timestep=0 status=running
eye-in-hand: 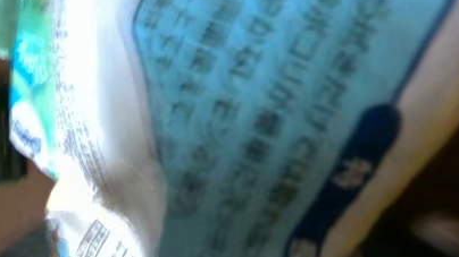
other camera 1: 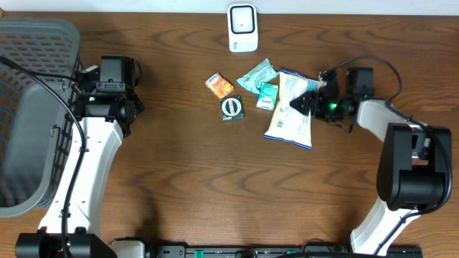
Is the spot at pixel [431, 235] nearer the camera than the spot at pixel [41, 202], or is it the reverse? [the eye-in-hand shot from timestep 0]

the spot at pixel [431, 235]

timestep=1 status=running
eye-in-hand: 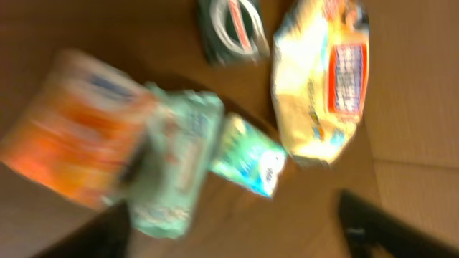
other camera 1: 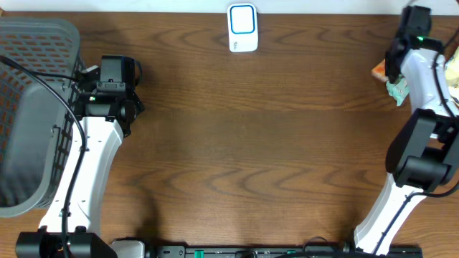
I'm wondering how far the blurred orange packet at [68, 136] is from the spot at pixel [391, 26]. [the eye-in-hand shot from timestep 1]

41.3 cm

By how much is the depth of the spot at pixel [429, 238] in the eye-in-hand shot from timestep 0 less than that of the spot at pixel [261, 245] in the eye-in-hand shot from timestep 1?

16.5 cm

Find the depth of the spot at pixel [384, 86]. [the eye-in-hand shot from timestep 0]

7.5 cm

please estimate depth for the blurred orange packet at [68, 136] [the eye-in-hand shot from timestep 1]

14.1 cm

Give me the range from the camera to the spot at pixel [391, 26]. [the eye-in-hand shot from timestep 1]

33.2 cm

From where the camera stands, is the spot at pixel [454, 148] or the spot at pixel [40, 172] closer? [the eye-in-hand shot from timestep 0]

the spot at pixel [454, 148]

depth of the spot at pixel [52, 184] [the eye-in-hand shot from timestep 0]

19.1 cm

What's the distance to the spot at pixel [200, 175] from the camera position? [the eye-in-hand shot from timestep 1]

19.0 cm

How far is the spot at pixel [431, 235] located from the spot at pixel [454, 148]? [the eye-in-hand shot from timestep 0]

2.1 cm

